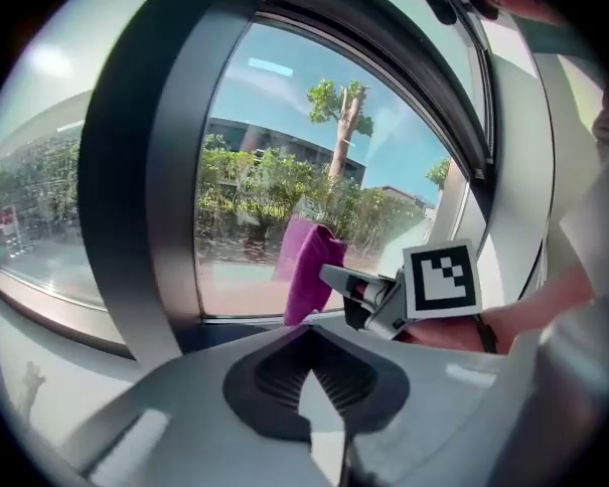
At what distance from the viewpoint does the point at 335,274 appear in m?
0.188

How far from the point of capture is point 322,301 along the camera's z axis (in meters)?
0.221

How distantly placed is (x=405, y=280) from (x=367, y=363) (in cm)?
8.8

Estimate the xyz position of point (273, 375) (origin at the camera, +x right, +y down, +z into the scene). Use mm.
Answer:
(-16, 67, 61)

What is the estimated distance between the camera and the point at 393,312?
0.377 ft

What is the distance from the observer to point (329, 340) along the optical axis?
0.079 m

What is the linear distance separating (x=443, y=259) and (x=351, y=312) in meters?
0.130

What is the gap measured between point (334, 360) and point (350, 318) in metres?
0.127

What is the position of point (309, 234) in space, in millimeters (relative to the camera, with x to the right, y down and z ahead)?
(7, -12, 220)

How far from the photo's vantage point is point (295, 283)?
22.2 cm

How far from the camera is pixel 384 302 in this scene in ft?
0.404

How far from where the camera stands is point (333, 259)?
0.710 ft

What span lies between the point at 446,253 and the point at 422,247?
22 mm

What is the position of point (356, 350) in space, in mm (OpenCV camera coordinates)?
(26, 54, 64)

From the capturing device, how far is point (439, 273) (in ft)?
0.319

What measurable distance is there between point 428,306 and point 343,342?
8.0 centimetres

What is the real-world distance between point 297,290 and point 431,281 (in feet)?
0.566

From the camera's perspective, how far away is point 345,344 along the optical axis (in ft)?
0.235
